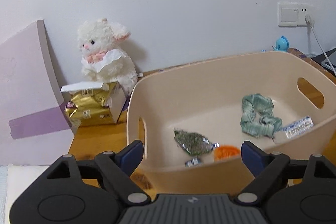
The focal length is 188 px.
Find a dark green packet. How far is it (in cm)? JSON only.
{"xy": [193, 142], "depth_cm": 29.3}
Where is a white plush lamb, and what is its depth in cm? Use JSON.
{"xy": [104, 55], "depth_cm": 42.0}
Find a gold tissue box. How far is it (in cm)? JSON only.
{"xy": [92, 105], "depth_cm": 38.3}
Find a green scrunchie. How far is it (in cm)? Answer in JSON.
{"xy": [258, 115], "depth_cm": 32.9}
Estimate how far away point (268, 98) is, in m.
0.33
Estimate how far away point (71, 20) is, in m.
0.45
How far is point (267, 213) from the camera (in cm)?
5.0
